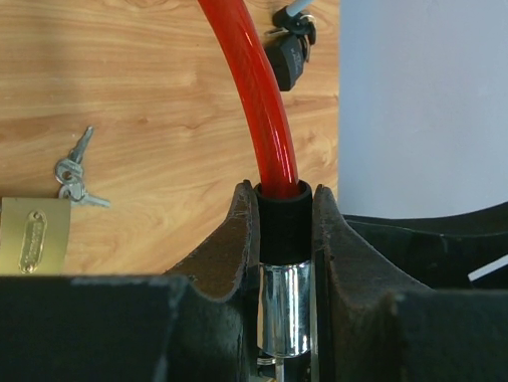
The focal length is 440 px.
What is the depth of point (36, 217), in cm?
26.9
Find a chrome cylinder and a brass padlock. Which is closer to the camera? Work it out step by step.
Chrome cylinder: pixel (284, 280), depth ≈ 12.4 cm
Brass padlock: pixel (27, 231), depth ≈ 26.3 cm
Depths: 12.4 < 26.3
Closer: chrome cylinder
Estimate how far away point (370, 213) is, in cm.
78.4
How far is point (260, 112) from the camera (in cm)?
12.2
